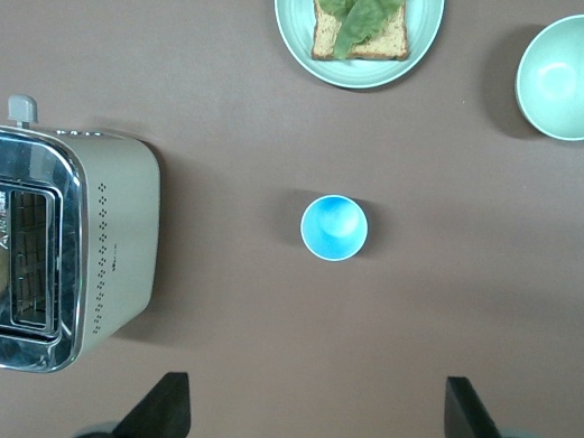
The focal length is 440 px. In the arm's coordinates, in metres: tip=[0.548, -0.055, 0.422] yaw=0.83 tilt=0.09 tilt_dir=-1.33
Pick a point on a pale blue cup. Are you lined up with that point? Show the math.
Pale blue cup: pixel (333, 227)
Where the gripper would land: (353, 231)
Gap right in the picture ≈ -0.027 m
Gap up in the picture ≈ 0.004 m
Picture right, in the arm's axes = (cos(yaw), sin(yaw)) = (cos(0.83), sin(0.83)) = (0.675, 0.738)
Picture up, in the arm's axes = (-sin(yaw), cos(yaw)) = (-0.738, 0.675)
Move = gap right × picture right + gap up × picture up = -0.027 × (0.675, 0.738) + 0.004 × (-0.738, 0.675) = (-0.021, -0.017) m
New position = tip + move = (0.548, -0.055) + (-0.021, -0.017) = (0.527, -0.072) m
Distance to move = √((-0.021)² + (-0.017)²) = 0.027 m
Lined up (within 0.02 m)? 0.027 ≥ 0.02, so no
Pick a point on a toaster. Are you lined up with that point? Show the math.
Toaster: pixel (71, 196)
Where the gripper would land: (353, 231)
Gap right in the picture ≈ -0.263 m
Gap up in the picture ≈ 0.062 m
Picture right, in the arm's axes = (cos(yaw), sin(yaw)) = (cos(0.83), sin(0.83)) = (0.675, 0.738)
Picture up, in the arm's axes = (-sin(yaw), cos(yaw)) = (-0.738, 0.675)
Move = gap right × picture right + gap up × picture up = -0.263 × (0.675, 0.738) + 0.062 × (-0.738, 0.675) = (-0.223, -0.152) m
New position = tip + move = (0.548, -0.055) + (-0.223, -0.152) = (0.325, -0.207) m
Distance to move = √((-0.223)² + (-0.152)²) = 0.270 m
Lined up (within 0.02 m)? 0.270 ≥ 0.02, so no
